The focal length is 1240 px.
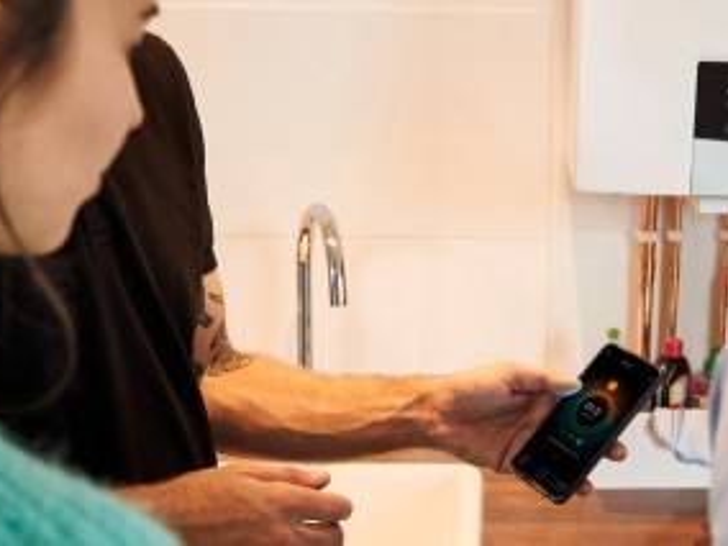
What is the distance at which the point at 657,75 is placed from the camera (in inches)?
49.5

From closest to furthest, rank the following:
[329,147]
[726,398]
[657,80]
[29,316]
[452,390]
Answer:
1. [726,398]
2. [29,316]
3. [452,390]
4. [657,80]
5. [329,147]

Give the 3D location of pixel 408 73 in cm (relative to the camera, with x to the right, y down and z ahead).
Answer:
(5, -23, 144)

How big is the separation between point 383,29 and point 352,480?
51cm

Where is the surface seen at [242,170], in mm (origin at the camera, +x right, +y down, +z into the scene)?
(-142, -122, 1503)

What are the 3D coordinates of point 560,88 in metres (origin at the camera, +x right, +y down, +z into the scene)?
(0.23, -0.21, 1.42)

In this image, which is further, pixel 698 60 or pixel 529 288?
pixel 529 288

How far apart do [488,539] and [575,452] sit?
41cm

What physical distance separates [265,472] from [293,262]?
0.65m

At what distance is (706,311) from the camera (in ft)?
4.94

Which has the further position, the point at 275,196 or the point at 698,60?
the point at 275,196

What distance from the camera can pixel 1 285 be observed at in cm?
74

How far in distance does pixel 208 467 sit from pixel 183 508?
0.30 feet

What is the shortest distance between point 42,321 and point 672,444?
35.7 inches

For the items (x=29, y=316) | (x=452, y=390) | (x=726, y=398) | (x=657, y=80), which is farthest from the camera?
(x=657, y=80)

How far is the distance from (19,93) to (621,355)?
75 centimetres

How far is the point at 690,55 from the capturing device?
1244mm

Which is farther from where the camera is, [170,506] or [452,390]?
[452,390]

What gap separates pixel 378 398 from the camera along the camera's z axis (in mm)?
1109

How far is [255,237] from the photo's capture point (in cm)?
152

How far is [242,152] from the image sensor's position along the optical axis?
4.91 feet

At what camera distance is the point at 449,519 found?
1.32 m

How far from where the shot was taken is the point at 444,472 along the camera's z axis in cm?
136
